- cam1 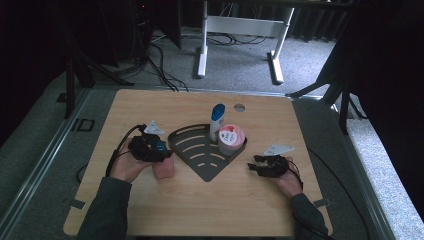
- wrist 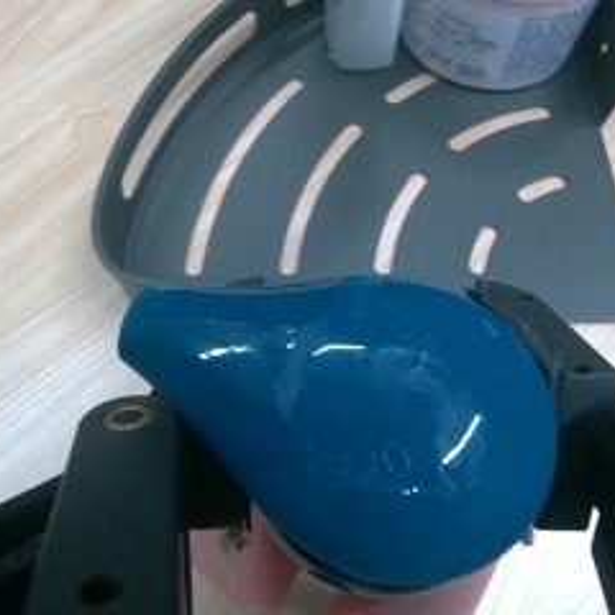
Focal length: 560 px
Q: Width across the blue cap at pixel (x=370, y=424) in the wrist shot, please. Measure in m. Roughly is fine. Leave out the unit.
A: 0.05
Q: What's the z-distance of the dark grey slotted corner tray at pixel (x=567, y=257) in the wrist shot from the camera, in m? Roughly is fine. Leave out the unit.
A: 0.24
